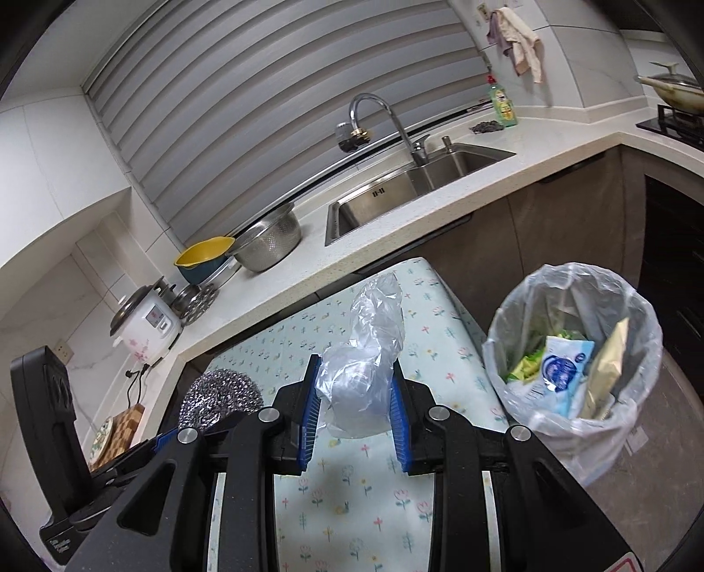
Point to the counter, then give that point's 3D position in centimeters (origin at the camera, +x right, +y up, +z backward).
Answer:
(273, 291), at (-19.7, 1.2, -65.3)

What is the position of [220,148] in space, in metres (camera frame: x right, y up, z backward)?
(-0.565, 0.624, -0.932)

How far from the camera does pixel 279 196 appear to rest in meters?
1.090

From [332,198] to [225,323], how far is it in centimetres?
65.6

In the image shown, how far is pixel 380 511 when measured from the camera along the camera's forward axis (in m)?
0.221

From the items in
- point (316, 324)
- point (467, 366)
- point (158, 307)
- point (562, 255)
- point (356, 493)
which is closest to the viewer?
point (356, 493)

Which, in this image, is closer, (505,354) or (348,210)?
(505,354)

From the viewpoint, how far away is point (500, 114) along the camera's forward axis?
2.503ft

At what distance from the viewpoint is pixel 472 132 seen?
0.897 meters

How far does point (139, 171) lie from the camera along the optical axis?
91.4 centimetres

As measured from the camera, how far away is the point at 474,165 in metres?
0.785

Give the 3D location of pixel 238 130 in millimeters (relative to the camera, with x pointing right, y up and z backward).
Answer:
(-476, 682, -901)

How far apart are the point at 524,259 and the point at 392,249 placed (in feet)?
1.229

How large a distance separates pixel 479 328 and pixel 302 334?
1.525ft

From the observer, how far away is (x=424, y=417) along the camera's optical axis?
3.05 inches

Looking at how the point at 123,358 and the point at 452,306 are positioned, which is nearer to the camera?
the point at 452,306

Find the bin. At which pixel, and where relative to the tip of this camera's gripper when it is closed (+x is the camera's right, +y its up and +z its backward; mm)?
(577,352), offset (327, -47, -165)

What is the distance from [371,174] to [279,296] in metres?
0.667

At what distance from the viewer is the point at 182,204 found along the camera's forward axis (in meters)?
1.050

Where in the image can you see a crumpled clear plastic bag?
(365, 374)
